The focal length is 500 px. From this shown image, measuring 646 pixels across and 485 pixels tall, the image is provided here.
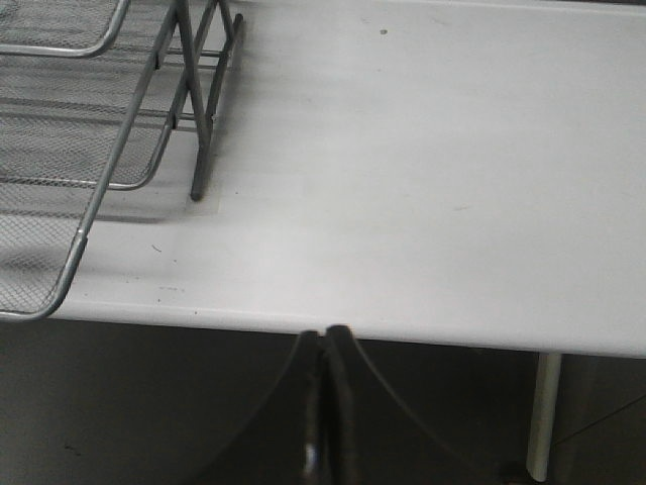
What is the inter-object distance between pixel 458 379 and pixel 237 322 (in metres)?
0.743

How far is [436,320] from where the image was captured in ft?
1.298

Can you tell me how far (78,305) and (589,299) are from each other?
41.3cm

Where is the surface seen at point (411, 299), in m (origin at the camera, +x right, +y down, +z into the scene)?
(0.075, 0.056, 0.405)

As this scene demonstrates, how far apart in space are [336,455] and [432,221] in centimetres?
37.9

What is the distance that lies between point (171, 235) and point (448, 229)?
245 millimetres

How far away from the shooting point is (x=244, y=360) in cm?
95.6

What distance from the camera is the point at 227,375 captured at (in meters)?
0.996

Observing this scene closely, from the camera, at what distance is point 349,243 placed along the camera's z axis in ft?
1.428

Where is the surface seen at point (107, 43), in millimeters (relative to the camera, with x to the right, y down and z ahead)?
(-134, -118, 318)

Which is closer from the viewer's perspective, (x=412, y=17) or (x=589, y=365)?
(x=412, y=17)

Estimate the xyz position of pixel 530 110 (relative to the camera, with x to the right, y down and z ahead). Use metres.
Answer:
(0.225, -0.128, 0.535)

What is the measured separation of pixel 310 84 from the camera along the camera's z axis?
1.817ft

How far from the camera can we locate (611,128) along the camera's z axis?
522 mm

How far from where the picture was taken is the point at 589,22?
62.7cm

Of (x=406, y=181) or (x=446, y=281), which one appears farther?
(x=406, y=181)

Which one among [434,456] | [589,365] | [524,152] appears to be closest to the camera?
[434,456]

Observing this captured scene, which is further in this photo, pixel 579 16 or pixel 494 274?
pixel 579 16

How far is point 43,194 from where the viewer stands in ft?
1.509

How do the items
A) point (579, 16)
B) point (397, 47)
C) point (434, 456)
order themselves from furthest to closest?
point (579, 16) > point (397, 47) > point (434, 456)

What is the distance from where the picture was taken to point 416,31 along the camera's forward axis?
611 mm

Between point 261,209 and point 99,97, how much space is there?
22.2 centimetres

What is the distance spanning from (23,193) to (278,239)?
0.793ft
